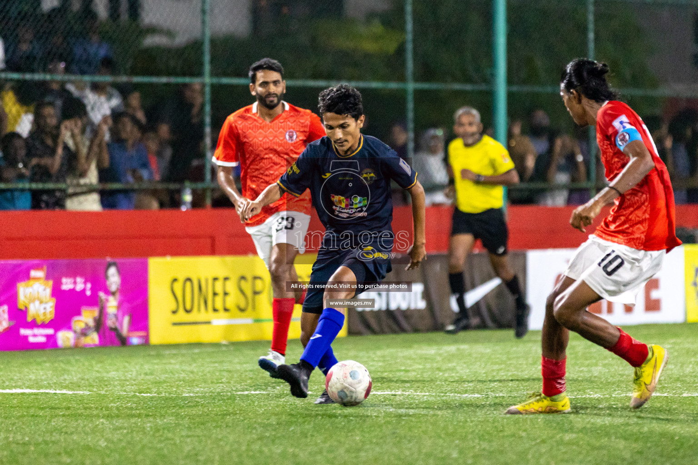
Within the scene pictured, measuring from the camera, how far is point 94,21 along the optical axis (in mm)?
19547

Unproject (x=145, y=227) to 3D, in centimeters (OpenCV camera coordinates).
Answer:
(-225, -6, 2005)

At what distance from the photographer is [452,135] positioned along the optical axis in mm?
24297

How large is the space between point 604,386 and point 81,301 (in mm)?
6559

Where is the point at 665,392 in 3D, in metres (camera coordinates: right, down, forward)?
(1.89, 0.95, 10.80)

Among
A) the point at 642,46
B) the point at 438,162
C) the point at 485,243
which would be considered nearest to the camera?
the point at 485,243

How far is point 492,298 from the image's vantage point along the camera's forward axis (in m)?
19.3

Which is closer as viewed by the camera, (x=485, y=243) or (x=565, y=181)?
(x=485, y=243)

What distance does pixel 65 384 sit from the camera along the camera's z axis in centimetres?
1216

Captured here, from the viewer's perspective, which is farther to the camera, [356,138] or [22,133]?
[22,133]

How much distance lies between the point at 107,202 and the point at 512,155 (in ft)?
19.5

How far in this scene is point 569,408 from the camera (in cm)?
956

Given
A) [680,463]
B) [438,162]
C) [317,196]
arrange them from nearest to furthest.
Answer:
[680,463], [317,196], [438,162]

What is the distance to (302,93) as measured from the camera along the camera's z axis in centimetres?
2464

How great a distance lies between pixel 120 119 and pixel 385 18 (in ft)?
25.8

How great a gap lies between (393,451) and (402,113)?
1657cm

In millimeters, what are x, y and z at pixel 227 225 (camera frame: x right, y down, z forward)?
(-1401, -81, 20891)

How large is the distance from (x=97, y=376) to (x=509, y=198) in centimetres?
1174

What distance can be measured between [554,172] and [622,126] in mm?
15214

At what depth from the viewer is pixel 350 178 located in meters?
10.1

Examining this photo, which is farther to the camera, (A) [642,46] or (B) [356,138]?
(A) [642,46]

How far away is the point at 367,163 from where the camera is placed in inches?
400

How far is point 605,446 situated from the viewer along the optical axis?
310 inches
